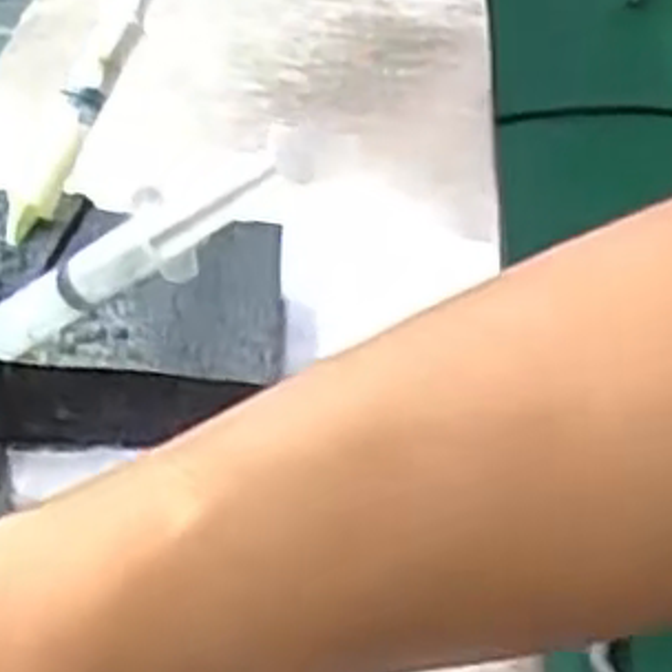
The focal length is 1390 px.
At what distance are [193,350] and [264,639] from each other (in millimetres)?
192

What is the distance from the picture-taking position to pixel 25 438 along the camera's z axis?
1.483 feet

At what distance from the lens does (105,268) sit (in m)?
0.39

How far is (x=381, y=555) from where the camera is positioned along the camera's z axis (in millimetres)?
266

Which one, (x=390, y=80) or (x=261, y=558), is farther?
(x=390, y=80)

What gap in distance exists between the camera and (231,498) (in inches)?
10.07

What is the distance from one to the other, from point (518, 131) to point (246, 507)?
6.492ft

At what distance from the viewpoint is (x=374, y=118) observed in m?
0.64

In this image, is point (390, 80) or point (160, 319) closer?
point (160, 319)

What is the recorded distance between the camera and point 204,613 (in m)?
0.26

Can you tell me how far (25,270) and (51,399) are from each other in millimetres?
58

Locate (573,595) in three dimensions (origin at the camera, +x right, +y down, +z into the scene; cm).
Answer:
(4.7, 5.1, 28.2)

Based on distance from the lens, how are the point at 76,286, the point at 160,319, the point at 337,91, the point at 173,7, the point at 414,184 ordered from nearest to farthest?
the point at 76,286 < the point at 160,319 < the point at 414,184 < the point at 337,91 < the point at 173,7

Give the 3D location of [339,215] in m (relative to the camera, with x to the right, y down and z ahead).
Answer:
(0.001, -0.050, 0.578)

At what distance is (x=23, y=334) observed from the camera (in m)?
0.42

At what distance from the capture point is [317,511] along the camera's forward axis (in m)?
0.26

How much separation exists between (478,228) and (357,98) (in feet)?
0.41

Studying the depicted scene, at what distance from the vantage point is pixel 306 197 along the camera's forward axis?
23.23 inches

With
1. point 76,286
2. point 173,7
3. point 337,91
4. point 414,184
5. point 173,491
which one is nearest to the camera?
point 173,491

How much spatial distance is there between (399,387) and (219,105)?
15.27 inches

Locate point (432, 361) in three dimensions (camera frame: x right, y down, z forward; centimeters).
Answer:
(1.9, 0.5, 27.7)

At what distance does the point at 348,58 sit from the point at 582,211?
1.63 meters

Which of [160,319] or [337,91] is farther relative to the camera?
[337,91]
